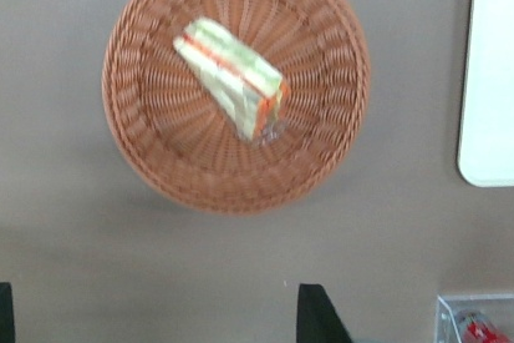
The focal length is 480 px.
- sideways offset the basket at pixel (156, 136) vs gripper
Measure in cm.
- left by 3.2 centimeters
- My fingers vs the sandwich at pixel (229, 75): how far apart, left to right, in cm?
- right by 4.8 centimeters
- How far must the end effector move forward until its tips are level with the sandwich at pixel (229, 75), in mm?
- 331 millimeters
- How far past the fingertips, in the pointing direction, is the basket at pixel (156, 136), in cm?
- 41.6 centimeters
